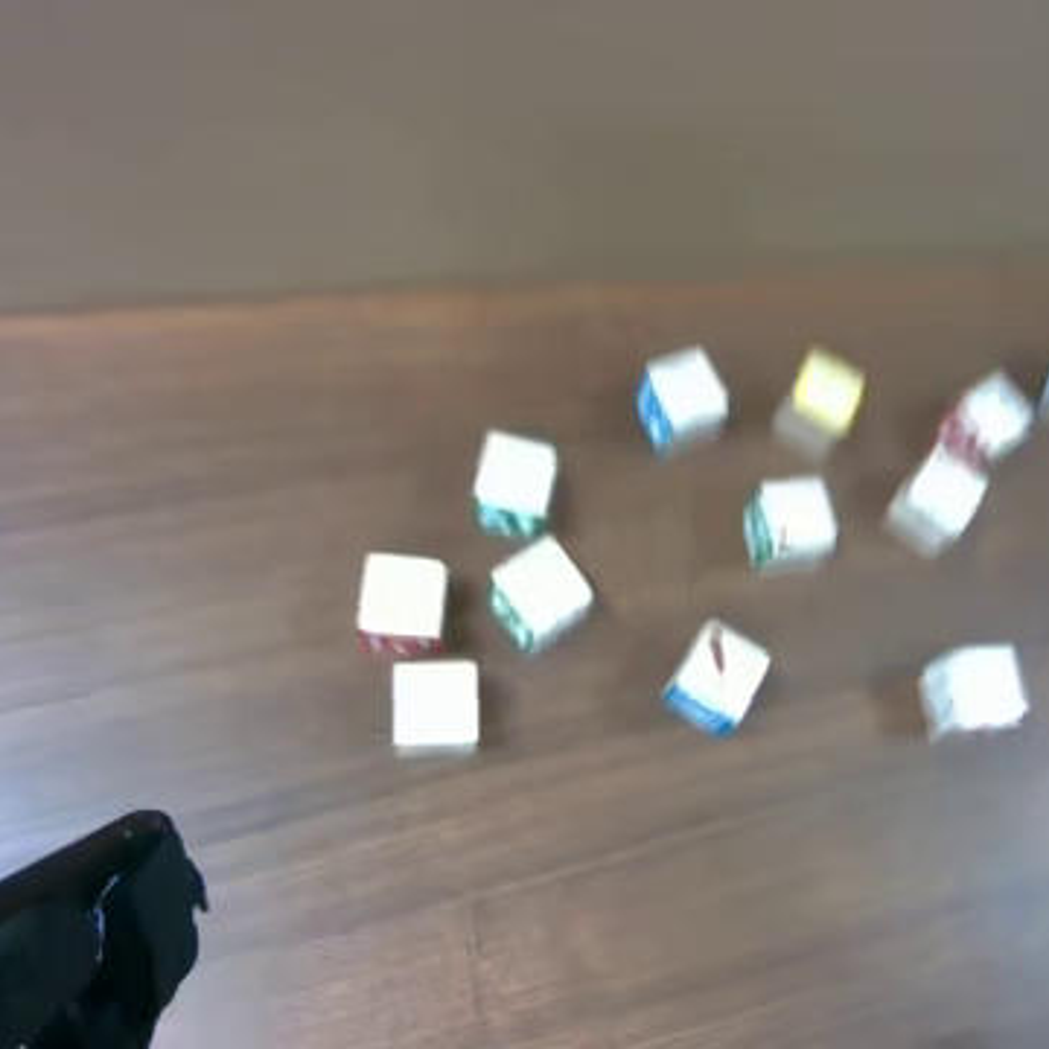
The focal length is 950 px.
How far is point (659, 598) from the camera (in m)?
0.41
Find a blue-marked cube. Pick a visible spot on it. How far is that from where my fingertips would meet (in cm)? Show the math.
Where the fingertips would meet: at (641, 861), depth ≈ 9.5 cm
Blue-marked cube: at (680, 391), depth ≈ 42.0 cm
Ahead = object depth - fingertip depth = 42.0 - 9.5 = 32.5 cm
Right of the fingertips ≈ 1.4 cm
Down from the fingertips ≈ -9.4 cm
Straight-line distance = sqrt(ahead^2 + right^2 + down^2) = sqrt(32.5^2 + 1.4^2 + (-9.4)^2) = 33.9 cm
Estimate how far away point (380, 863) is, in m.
0.35
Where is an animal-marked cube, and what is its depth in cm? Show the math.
Location: (724, 665)
Opposite edges: (694, 721), (744, 635)
Span in pixels = sqrt((744 - 694)^2 + (721 - 635)^2) = 99 px
Actual span ≈ 4.0 cm
Depth = focal length * actual span / span in pixels = 950 * 4.0 / 99 = 38.4 cm
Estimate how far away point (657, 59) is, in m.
0.36
